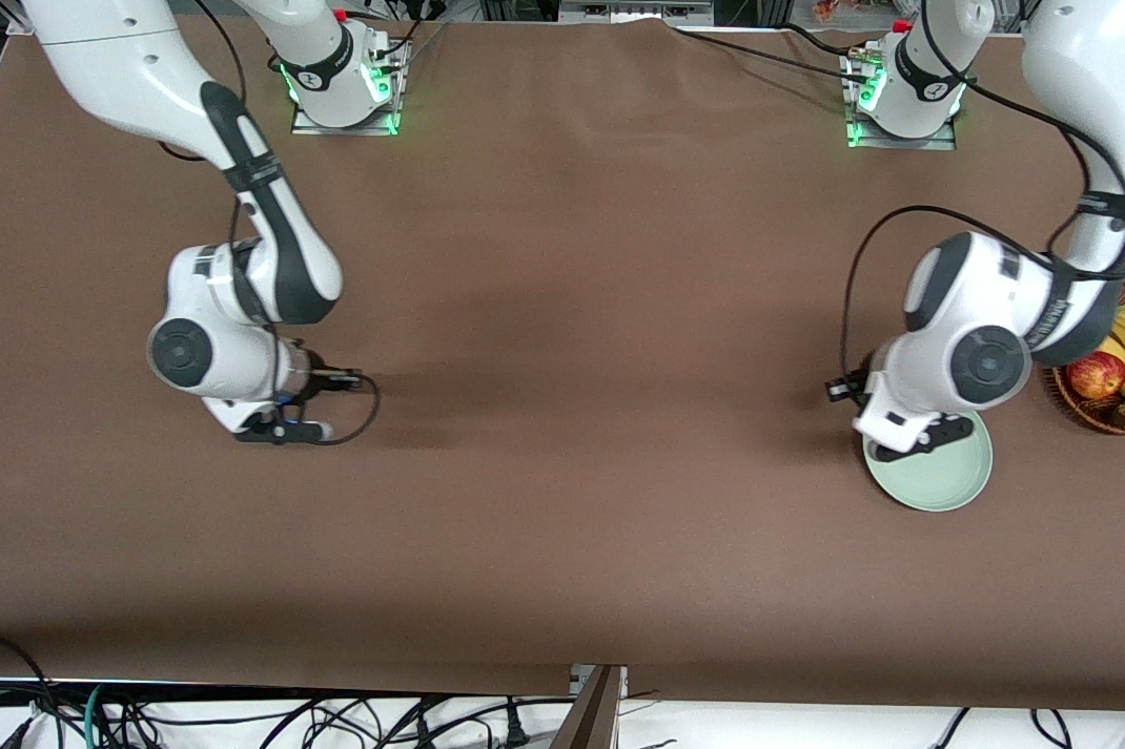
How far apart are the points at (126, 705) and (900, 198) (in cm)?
143.8
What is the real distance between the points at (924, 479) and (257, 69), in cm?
139.1
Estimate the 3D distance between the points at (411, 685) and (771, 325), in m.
0.770
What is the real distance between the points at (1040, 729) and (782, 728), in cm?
35.6
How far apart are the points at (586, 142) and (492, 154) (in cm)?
17.1
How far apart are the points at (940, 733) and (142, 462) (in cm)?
124.2
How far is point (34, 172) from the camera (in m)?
1.234
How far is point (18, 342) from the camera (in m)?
1.125
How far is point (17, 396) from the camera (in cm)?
109.5
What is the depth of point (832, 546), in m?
1.018
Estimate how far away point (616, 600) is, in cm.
99.6
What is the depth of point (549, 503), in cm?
104.1
